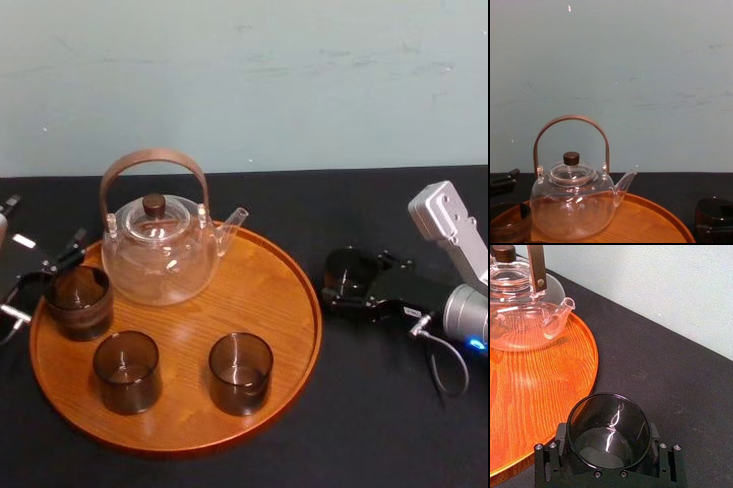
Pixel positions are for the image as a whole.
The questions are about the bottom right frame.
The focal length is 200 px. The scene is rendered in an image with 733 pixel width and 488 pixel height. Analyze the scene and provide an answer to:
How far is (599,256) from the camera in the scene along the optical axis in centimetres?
40.3

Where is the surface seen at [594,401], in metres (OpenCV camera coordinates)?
(-0.016, 0.032, 0.180)

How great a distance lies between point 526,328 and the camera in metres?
0.250

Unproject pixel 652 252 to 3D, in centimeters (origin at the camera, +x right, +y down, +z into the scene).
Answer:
(6.6, -18.6, 33.1)

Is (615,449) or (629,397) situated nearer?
(615,449)

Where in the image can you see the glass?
[608,429]

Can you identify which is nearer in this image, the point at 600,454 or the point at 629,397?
the point at 600,454

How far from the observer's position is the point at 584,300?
1.393ft

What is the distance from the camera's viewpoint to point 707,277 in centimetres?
29.8

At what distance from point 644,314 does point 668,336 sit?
0.247ft

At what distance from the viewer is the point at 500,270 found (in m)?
0.242

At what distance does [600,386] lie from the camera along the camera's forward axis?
0.257 meters

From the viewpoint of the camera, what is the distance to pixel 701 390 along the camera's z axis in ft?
0.895

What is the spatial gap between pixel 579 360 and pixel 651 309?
18.7 cm

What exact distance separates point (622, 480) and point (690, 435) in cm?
13.1

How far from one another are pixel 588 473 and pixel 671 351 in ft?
0.830

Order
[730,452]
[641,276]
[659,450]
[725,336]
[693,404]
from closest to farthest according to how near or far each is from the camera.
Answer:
[659,450] → [730,452] → [693,404] → [725,336] → [641,276]

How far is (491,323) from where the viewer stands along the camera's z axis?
245 mm
